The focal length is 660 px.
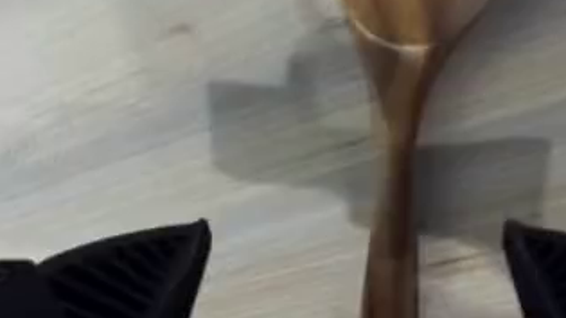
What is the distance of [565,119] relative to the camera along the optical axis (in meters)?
0.231

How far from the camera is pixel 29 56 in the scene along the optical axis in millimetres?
284

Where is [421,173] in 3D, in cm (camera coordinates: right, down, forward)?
(5.5, 0.6, 25.7)

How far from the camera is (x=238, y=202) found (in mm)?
287

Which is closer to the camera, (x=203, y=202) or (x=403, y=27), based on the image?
(x=403, y=27)

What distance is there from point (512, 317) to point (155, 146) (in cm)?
17.0

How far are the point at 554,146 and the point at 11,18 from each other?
21.9 centimetres

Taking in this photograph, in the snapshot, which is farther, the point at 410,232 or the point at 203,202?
the point at 203,202

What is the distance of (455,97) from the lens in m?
0.240

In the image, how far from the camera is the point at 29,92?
11.49 inches

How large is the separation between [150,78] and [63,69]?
0.124 feet

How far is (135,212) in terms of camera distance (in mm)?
305

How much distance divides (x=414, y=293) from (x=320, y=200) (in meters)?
0.056

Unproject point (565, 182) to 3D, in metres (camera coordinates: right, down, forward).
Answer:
(0.107, 0.009, 0.242)

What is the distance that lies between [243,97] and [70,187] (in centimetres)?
9.8

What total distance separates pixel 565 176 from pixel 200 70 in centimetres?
14.7

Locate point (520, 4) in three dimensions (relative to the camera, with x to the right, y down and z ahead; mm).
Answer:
(81, -53, 219)

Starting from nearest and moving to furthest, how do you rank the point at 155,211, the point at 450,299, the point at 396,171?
1. the point at 396,171
2. the point at 450,299
3. the point at 155,211

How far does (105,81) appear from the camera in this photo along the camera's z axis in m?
0.279

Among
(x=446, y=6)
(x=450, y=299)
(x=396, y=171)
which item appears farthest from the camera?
(x=450, y=299)

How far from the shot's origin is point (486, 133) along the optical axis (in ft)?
0.795

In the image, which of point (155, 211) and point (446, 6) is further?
point (155, 211)

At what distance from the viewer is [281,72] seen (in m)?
0.255
